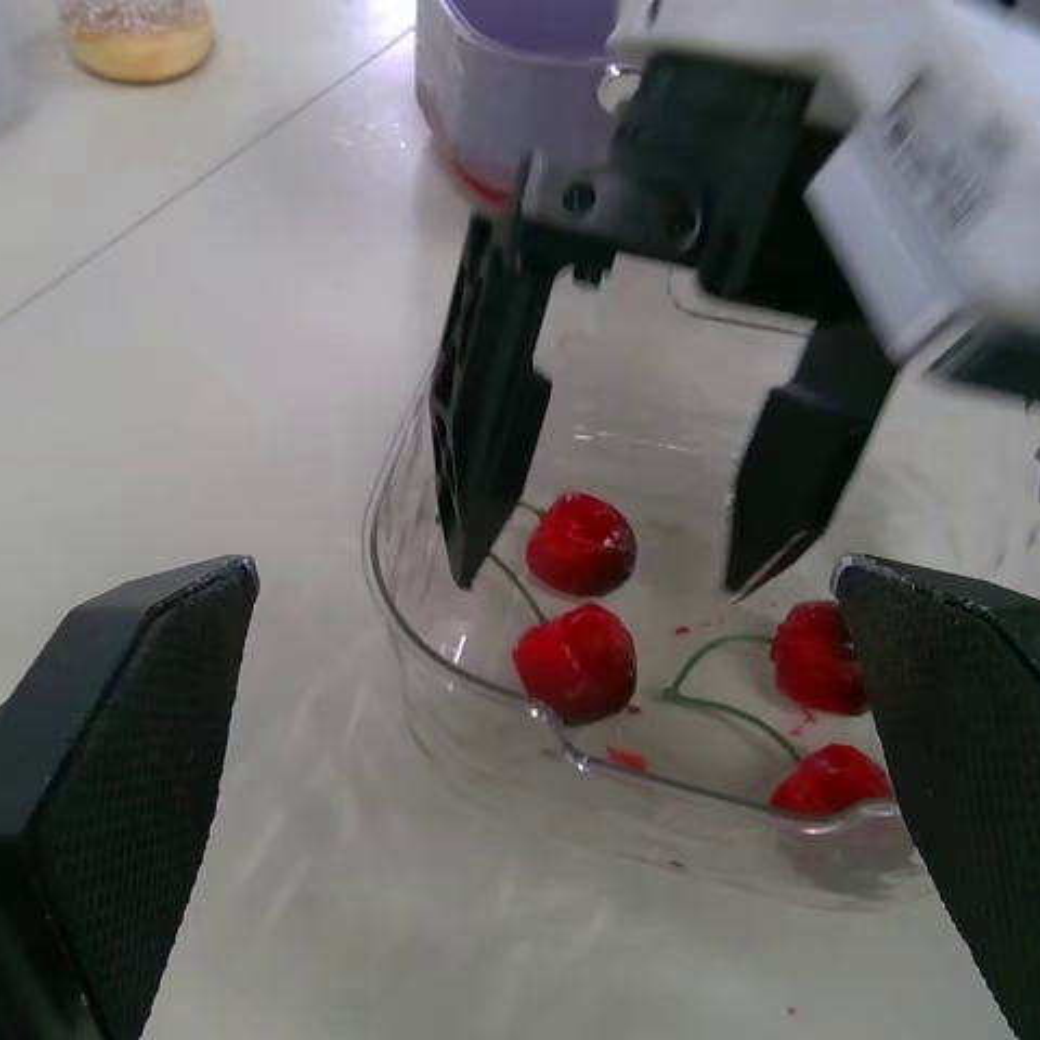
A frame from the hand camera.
To move the cherry at 581,551 onto the spot where the green stem at 534,607 is, which way and how far in camera left/right, up/down and forward/back?
Answer: 12 mm left; 17 mm down; 12 mm forward.
Please say whether the cherry is narrow enough for gripper fingers that open to 40 mm.
a. No b. Yes
Answer: b. Yes
